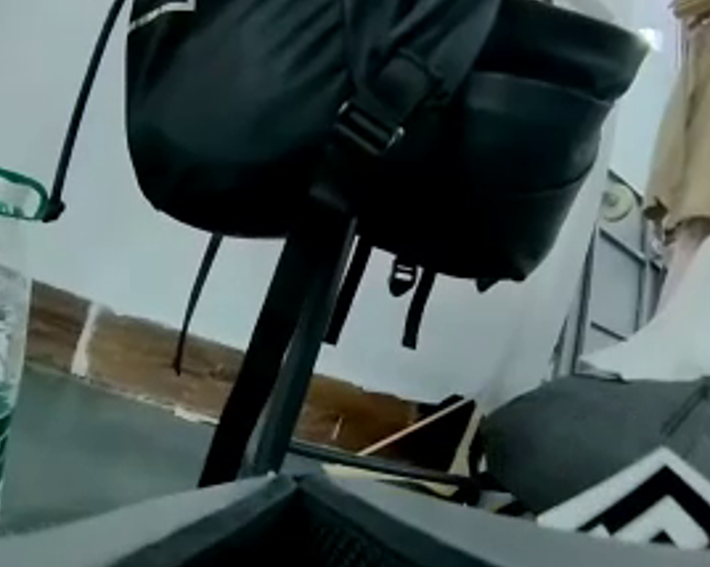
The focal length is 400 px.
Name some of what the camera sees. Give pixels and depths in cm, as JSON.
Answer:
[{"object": "hanging black bag", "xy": [324, 41], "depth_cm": 21.6}]

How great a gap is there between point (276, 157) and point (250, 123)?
1.04 inches

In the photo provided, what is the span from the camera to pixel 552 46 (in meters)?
0.25

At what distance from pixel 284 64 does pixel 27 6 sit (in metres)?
0.73

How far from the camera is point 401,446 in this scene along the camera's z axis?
87.9 cm

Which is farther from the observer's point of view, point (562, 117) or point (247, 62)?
point (562, 117)

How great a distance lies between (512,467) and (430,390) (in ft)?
1.34

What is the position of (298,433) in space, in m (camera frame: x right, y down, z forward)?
(-0.113, 0.310, 0.787)

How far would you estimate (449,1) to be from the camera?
0.19 metres

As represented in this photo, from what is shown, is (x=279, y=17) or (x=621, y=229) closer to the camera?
(x=279, y=17)

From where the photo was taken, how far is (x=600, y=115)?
0.903 feet

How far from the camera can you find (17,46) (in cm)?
50.4

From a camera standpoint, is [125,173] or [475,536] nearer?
[475,536]

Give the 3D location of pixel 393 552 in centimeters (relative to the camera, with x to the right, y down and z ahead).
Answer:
(0.9, 5.3, 7.1)

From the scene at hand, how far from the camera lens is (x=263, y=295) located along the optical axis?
2.394ft

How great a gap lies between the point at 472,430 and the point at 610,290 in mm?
891

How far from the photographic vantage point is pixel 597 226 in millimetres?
1372

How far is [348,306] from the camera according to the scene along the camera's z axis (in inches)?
19.33
